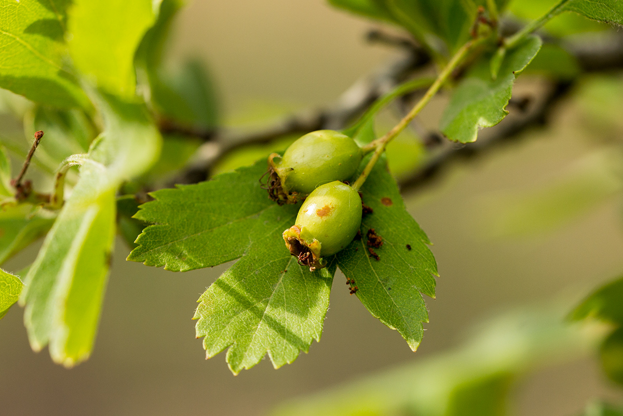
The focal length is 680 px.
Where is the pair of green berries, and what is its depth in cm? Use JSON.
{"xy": [321, 193], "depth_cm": 7.6}
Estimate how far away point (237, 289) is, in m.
0.077
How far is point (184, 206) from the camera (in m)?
0.081
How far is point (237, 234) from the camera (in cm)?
8.0
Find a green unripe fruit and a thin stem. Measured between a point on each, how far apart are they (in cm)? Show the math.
Green unripe fruit: pixel (312, 165), depth: about 7.9 cm
Thin stem: pixel (411, 113), depth: about 8.3 cm
Difference in the image plane: about 1.4 cm
Depth difference = 8.3 - 7.9 = 0.4 cm
Distance = sqrt(difference in the image plane^2 + depth difference^2) = sqrt(1.4^2 + 0.4^2) = 1.5 cm
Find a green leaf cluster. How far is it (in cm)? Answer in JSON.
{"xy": [270, 268], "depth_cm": 7.8}
